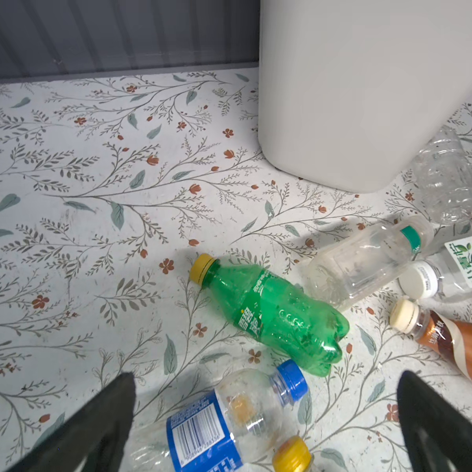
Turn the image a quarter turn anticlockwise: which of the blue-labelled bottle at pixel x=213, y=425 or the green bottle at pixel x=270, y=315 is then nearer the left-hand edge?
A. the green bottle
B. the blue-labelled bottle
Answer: A.
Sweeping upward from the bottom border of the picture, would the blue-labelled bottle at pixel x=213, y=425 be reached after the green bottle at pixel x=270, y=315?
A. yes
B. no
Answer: B.
